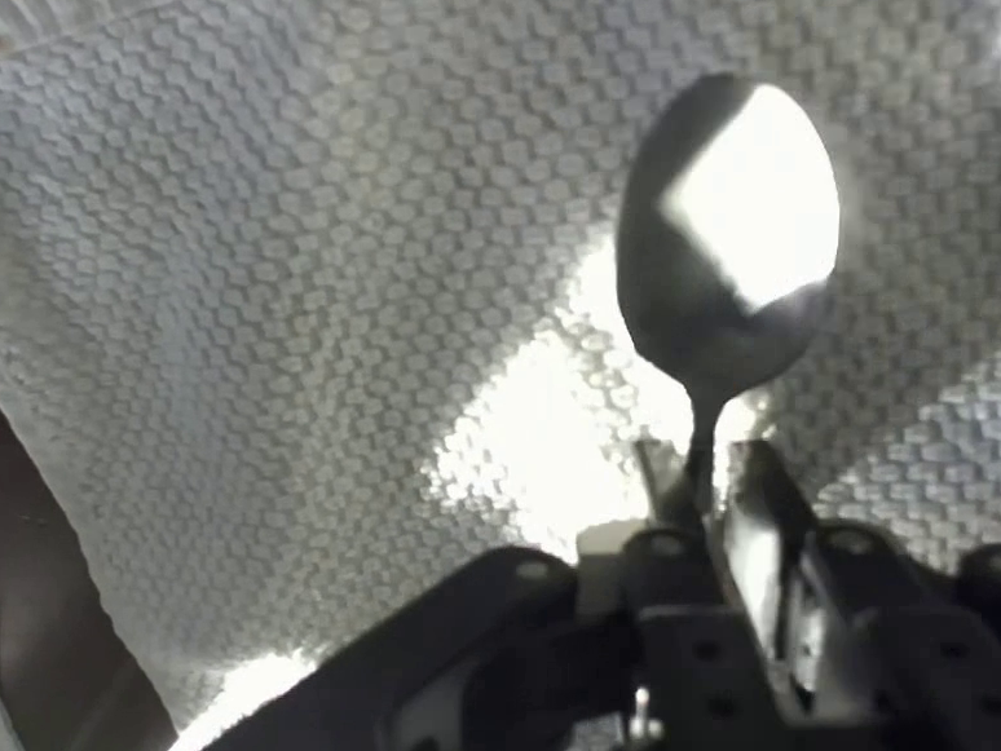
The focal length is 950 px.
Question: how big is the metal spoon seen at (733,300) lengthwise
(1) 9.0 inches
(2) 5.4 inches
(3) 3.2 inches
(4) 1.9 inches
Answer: 4

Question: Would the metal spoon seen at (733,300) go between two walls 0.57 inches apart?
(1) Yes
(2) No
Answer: 2

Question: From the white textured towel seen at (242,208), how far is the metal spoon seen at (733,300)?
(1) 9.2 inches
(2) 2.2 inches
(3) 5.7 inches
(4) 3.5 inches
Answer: 4

